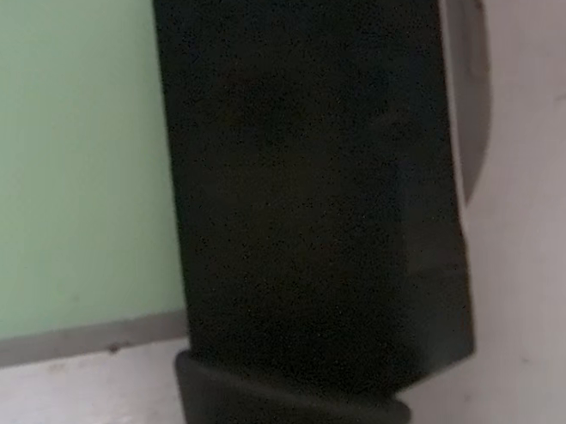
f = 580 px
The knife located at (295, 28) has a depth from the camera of 85mm.
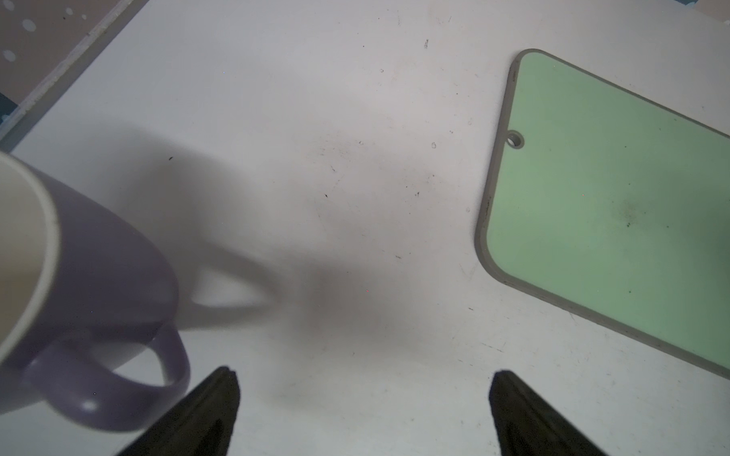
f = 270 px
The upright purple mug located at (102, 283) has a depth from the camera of 98mm.
